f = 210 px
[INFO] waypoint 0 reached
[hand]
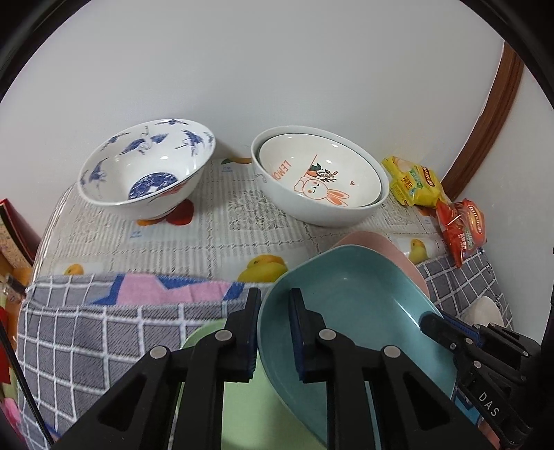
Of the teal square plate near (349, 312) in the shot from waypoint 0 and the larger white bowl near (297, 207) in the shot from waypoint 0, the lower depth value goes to the teal square plate.
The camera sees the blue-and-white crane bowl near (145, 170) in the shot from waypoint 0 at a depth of twenty-seven centimetres.
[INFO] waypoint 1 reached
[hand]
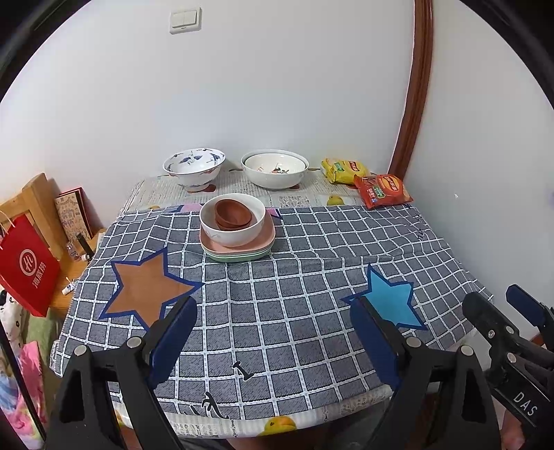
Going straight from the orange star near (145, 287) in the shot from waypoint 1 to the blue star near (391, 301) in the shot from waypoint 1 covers forty-four centimetres.
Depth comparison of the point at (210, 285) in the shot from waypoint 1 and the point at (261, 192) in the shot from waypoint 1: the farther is the point at (261, 192) in the shot from waypoint 1.
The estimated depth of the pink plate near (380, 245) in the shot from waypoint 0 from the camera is twenty-four centimetres.
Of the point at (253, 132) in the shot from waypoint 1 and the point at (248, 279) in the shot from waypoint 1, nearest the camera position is the point at (248, 279) in the shot from waypoint 1.
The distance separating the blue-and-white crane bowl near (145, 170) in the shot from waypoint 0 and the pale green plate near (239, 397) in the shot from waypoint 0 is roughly thirty-two centimetres.
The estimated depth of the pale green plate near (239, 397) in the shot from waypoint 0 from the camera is fifteen centimetres.
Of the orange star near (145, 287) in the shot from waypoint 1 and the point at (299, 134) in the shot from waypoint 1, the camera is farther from the point at (299, 134) in the shot from waypoint 1.
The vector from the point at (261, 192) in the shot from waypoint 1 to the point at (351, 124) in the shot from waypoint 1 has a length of forty-three centimetres.
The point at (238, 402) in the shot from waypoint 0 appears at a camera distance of fourteen centimetres.
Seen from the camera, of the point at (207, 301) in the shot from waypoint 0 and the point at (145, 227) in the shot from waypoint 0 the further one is the point at (145, 227) in the shot from waypoint 0.
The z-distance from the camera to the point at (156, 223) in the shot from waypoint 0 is twenty-five centimetres.
